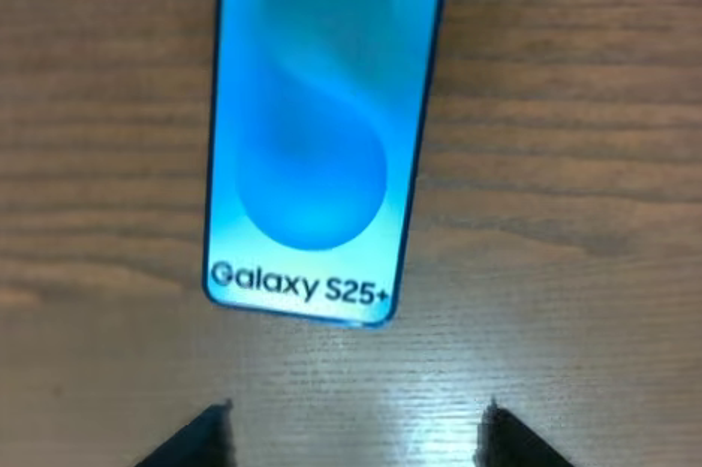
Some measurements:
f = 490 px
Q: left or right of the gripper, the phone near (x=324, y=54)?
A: Looks like left.
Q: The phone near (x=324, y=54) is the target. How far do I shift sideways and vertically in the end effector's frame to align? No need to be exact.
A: It's 1 centimeter to the left and 6 centimeters up.
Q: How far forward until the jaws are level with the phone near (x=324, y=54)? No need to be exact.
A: About 11 centimeters, forward only.
